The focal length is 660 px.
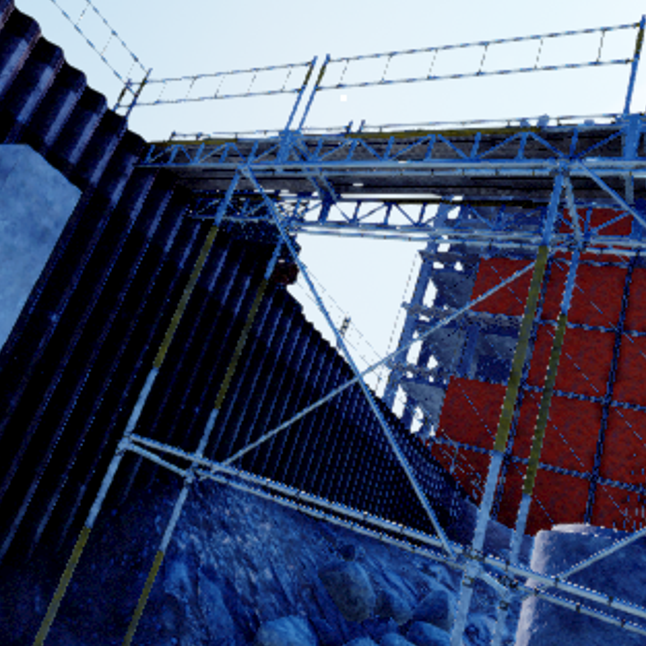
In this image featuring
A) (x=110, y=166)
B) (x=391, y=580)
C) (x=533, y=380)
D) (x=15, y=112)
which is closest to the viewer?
(x=15, y=112)

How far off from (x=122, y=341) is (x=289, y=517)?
6895 mm

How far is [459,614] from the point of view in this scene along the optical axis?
568 centimetres

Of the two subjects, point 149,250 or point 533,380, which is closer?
point 149,250

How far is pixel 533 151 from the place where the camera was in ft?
26.1

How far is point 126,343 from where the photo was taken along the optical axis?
34.7 feet

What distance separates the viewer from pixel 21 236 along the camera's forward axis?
4320 millimetres

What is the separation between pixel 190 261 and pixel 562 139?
6555 millimetres

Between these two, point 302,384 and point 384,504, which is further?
point 384,504

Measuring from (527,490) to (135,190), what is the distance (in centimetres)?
694

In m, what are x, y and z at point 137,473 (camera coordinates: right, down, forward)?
(-3.30, 2.58, 11.34)

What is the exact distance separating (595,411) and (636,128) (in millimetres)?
32582

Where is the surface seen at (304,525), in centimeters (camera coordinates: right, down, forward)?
(-60, 463, 1601)

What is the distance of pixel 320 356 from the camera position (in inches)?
651

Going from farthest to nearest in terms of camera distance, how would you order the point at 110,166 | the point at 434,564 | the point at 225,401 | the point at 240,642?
1. the point at 434,564
2. the point at 225,401
3. the point at 240,642
4. the point at 110,166

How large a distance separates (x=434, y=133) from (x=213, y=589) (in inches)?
307

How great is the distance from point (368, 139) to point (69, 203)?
4.85 m

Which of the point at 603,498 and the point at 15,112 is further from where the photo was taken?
the point at 603,498

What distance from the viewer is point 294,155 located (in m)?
9.27

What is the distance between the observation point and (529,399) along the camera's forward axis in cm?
3862

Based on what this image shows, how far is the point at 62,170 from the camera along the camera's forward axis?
8.79m

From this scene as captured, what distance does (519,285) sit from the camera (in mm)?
41626

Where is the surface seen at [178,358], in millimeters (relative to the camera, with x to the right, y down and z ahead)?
(-2667, 594, 11697)
